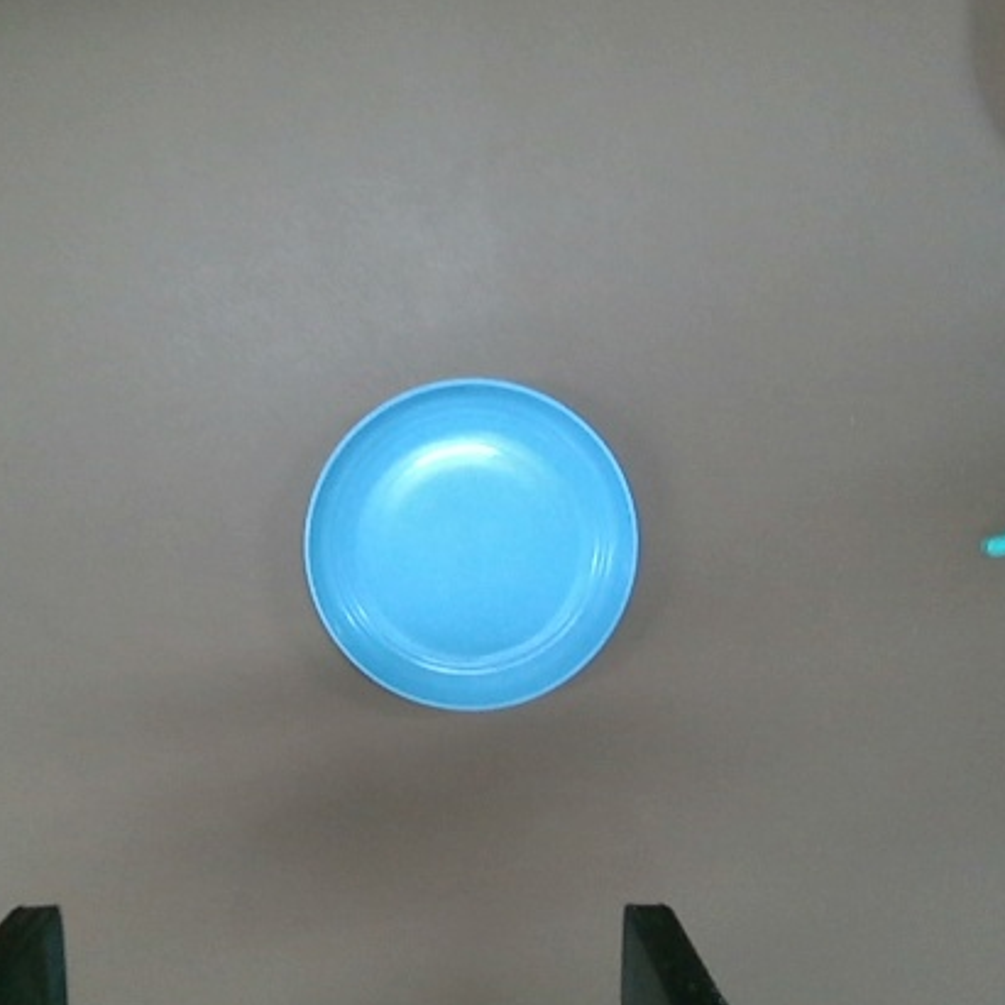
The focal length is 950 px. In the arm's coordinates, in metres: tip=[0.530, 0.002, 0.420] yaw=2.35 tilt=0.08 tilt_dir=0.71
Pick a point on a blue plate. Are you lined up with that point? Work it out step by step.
Blue plate: at (473, 546)
Going straight down, the gripper lands at: (393, 552)
Error right in the image ~ 0.049 m
Error up in the image ~ 0.002 m
Image right, in the arm's axes = (cos(yaw), sin(yaw)) = (cos(2.35), sin(2.35)) = (-0.703, 0.711)
Image up, in the arm's axes = (-sin(yaw), cos(yaw)) = (-0.711, -0.703)
Move = error right * image right + error up * image up = 0.049 * (-0.703, 0.711) + 0.002 * (-0.711, -0.703) = (-0.036, 0.033) m
Goal = tip + move = (0.530, 0.002) + (-0.036, 0.033) = (0.494, 0.035) m
Length of the move = sqrt((-0.036)**2 + 0.033**2) = 0.049 m
Lined up (within 0.02 m)? 0.049 >= 0.02, so no
